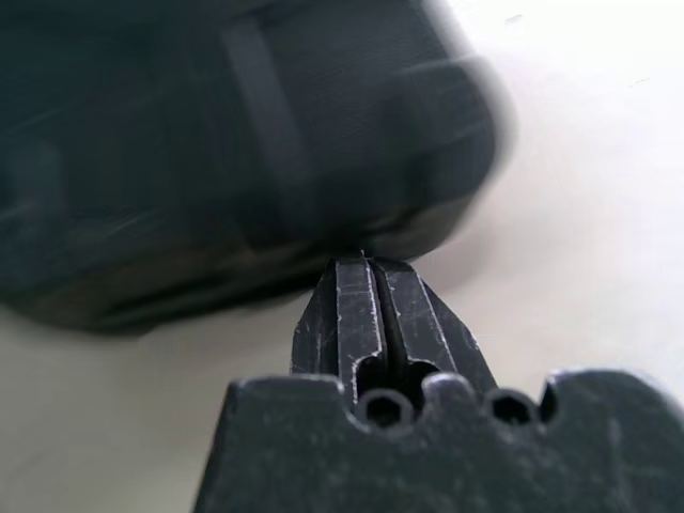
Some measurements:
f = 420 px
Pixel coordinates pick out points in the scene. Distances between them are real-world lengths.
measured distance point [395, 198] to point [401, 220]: 0.6 cm
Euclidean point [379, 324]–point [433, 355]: 1.0 cm
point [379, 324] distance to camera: 6.7 cm
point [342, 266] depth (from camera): 8.4 cm
